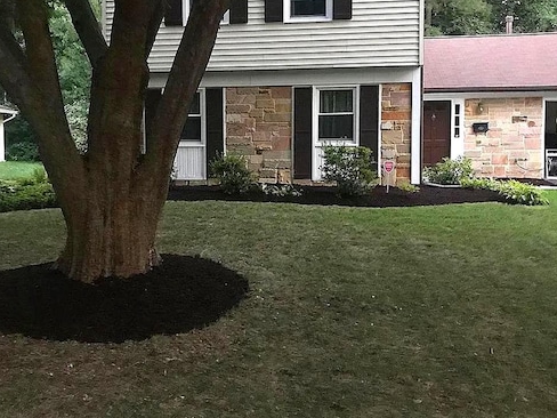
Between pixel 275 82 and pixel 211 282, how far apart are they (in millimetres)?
7131

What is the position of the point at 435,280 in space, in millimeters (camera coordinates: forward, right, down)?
(5648, 1507, 684)

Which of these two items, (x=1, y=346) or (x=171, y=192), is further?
(x=171, y=192)

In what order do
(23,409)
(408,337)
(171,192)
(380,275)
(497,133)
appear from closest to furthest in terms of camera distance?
(23,409) → (408,337) → (380,275) → (171,192) → (497,133)

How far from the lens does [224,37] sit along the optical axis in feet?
37.2

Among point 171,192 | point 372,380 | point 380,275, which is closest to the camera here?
point 372,380

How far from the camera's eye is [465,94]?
14802 mm

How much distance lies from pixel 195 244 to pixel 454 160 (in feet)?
26.5

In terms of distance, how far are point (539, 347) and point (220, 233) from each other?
13.2ft

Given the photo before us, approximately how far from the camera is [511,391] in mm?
3440

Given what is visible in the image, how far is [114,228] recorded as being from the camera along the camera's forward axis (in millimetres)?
4413

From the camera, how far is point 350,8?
1096 cm

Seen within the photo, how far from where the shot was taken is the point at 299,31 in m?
11.1

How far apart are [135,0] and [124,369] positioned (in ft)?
8.15

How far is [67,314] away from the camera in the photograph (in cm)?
411

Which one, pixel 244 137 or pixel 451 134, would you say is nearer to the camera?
pixel 244 137

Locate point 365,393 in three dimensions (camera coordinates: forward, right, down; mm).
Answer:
(3366, 498, 1055)

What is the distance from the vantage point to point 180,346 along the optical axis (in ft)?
12.7

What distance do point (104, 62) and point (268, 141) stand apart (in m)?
7.40

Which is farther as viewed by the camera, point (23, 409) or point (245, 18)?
point (245, 18)

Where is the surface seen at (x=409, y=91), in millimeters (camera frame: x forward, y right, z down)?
(11023, 2484, -2231)

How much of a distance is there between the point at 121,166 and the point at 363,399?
240 cm

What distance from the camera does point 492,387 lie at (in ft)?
11.4
